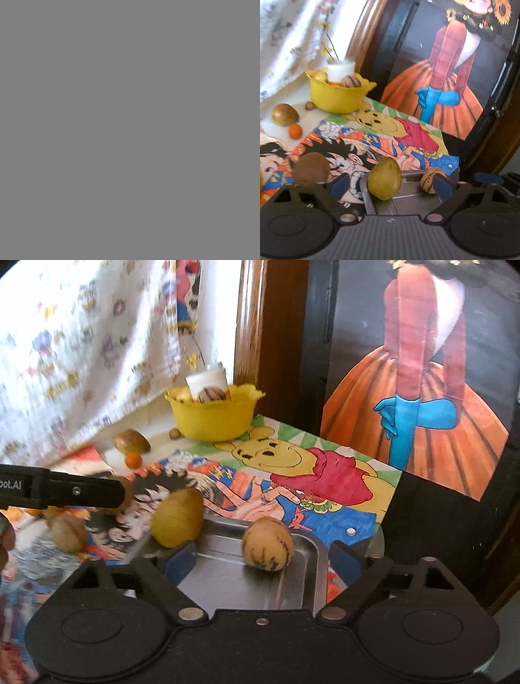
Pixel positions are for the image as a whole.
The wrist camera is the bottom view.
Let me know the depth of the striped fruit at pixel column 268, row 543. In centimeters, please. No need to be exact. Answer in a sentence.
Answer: In this image, the depth of the striped fruit at pixel column 268, row 543 is roughly 22cm.
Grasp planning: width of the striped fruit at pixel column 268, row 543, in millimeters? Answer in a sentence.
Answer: The width of the striped fruit at pixel column 268, row 543 is 52mm.
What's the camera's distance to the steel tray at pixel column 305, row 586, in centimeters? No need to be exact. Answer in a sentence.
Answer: The steel tray at pixel column 305, row 586 has a depth from the camera of 22cm.
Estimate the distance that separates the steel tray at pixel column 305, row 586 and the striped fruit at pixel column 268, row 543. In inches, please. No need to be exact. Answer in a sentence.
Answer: The actual distance between the steel tray at pixel column 305, row 586 and the striped fruit at pixel column 268, row 543 is close to 2in.
